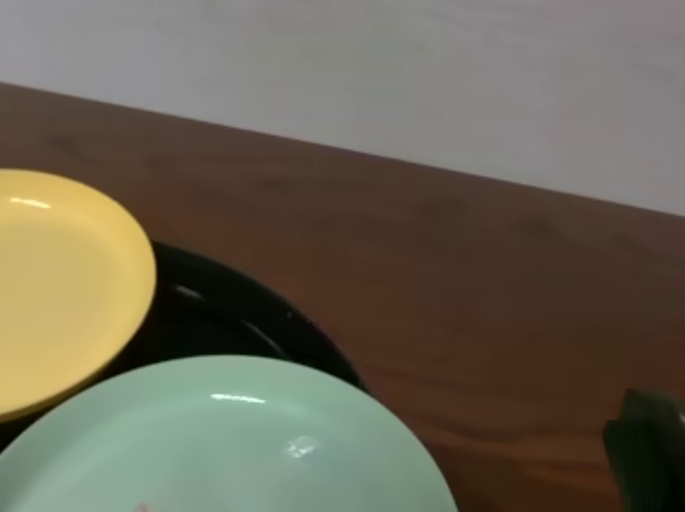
Say whether the tray seen at <250, 312> is less than 12 centimetres from the pincer tips.
Answer: no
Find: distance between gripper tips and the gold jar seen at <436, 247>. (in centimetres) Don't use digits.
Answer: gold jar not found
